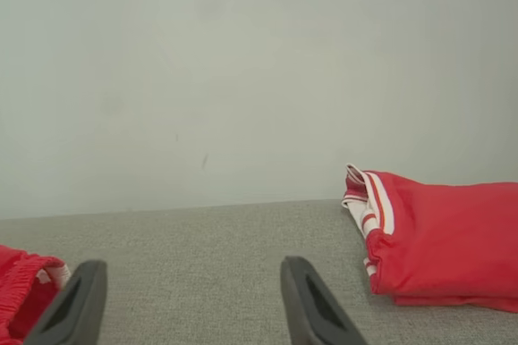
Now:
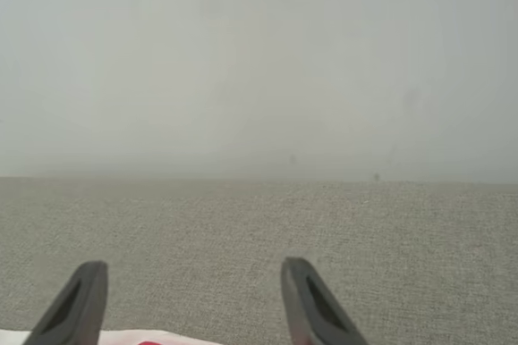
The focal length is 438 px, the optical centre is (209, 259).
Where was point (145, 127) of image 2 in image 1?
out of view
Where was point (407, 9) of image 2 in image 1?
[191, 99]
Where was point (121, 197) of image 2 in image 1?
out of view
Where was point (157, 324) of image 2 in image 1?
hidden
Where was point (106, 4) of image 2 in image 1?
out of view
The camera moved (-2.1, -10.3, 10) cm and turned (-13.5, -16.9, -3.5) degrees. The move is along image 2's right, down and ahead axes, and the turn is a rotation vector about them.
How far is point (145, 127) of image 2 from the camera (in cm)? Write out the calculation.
Same point in image 1: out of view, so can't triangulate
Depth by eye ≈ 52.7 cm
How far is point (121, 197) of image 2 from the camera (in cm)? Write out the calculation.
Same point in image 1: out of view, so can't triangulate
Depth by eye ≈ 38.4 cm
